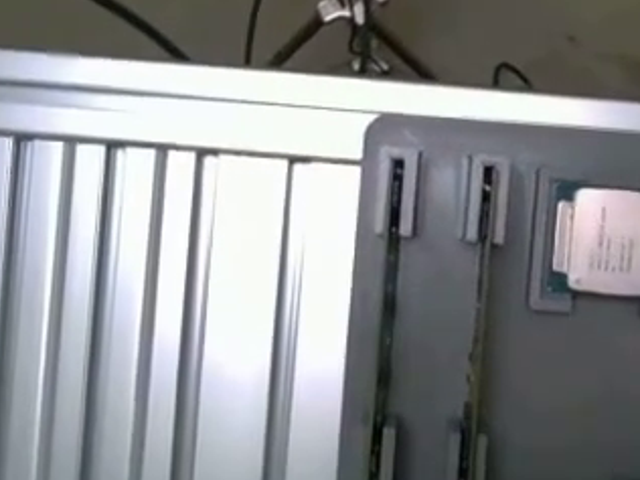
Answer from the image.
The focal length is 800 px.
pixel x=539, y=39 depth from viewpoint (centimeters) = 115.9
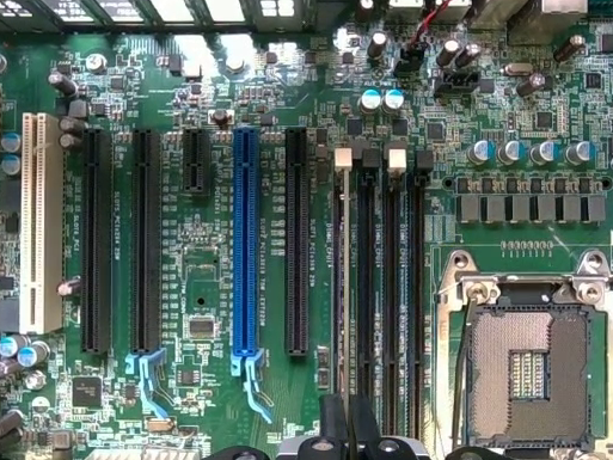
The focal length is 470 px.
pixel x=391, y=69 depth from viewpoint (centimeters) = 19.8
